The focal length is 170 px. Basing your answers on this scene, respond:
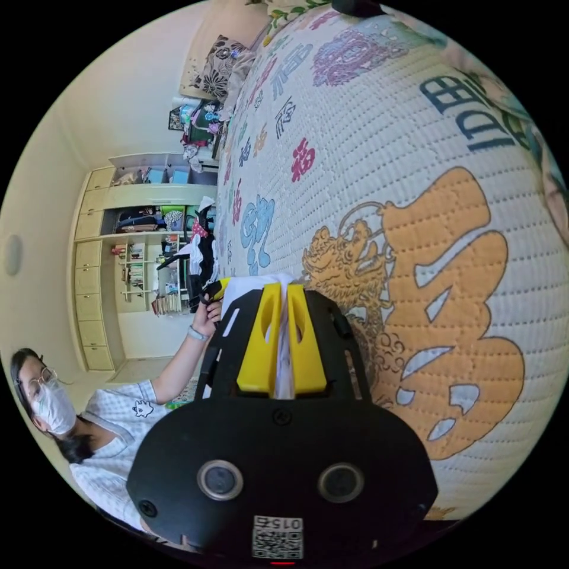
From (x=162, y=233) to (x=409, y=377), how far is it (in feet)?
8.75

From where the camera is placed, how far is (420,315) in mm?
64

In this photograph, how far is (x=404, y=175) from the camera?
2.40 inches

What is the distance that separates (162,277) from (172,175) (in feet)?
5.44

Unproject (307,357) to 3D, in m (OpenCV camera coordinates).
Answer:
(0.010, 0.030, 0.069)

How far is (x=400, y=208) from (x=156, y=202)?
9.173ft

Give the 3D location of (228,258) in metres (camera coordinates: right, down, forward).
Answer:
(-0.170, -0.088, 0.473)

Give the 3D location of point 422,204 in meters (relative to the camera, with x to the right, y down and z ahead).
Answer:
(0.066, -0.040, 0.057)

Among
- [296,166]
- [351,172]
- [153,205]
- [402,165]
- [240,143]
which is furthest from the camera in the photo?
[153,205]

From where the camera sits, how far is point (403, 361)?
0.07 meters

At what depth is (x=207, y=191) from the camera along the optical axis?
2.10m

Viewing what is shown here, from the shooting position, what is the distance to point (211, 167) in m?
1.61

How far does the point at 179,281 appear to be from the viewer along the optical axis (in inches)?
81.27

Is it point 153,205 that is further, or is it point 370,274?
point 153,205

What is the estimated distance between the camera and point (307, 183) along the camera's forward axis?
0.13 meters

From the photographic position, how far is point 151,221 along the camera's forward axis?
1785 mm

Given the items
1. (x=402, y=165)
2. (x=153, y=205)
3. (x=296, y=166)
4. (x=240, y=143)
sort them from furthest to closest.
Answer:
(x=153, y=205), (x=240, y=143), (x=296, y=166), (x=402, y=165)

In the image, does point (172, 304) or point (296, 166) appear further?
point (172, 304)

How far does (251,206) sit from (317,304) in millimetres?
241

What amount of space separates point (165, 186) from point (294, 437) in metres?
2.90

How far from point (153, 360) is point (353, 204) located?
330.3 cm

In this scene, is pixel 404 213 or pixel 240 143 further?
pixel 240 143

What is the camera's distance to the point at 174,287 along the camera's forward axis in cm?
213.6
